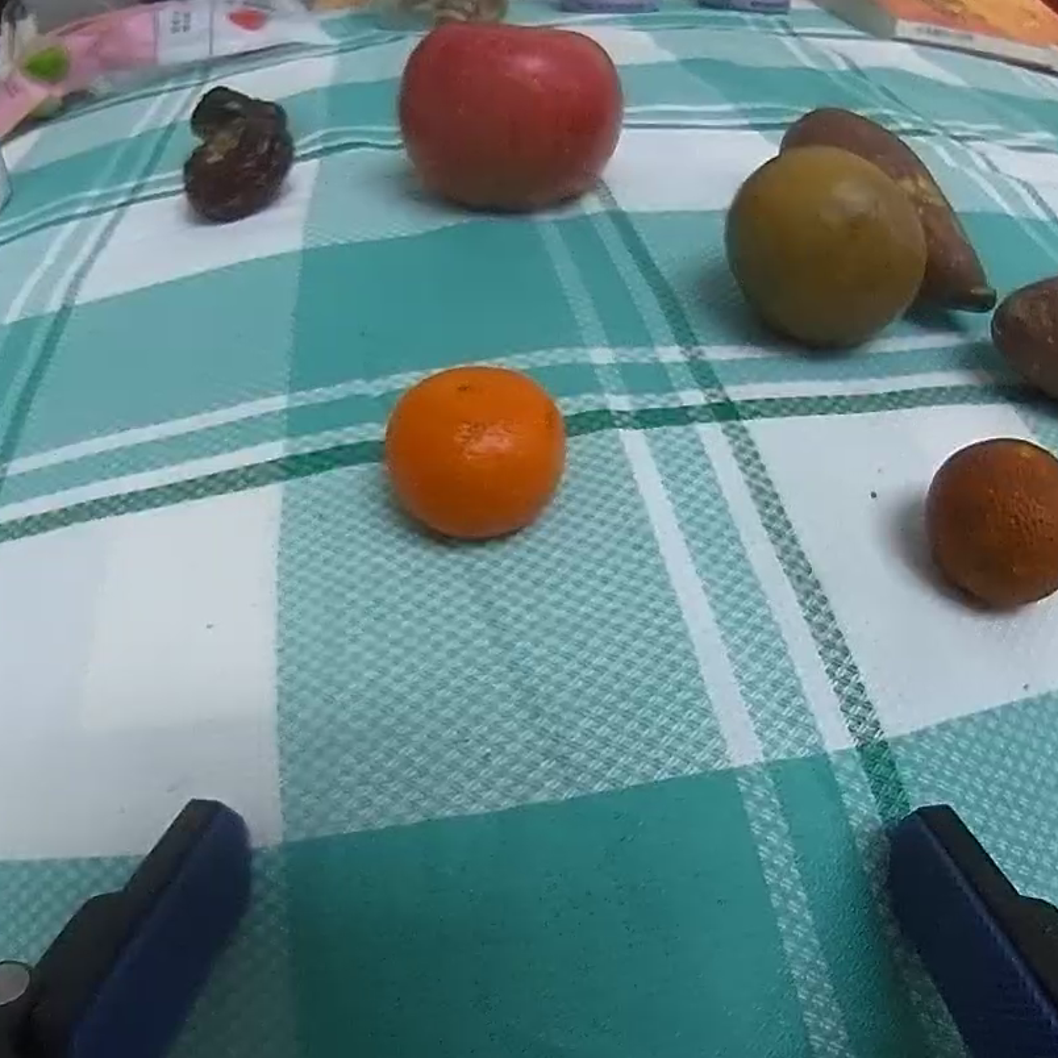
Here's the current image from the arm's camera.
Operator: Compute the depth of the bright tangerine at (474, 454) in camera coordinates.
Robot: ~13.5 centimetres
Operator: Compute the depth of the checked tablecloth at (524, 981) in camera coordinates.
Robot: ~10.0 centimetres
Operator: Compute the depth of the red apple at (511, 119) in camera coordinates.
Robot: ~19.5 centimetres
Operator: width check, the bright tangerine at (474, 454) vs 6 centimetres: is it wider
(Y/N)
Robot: N
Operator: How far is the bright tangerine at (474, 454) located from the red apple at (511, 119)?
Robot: ~12.1 centimetres
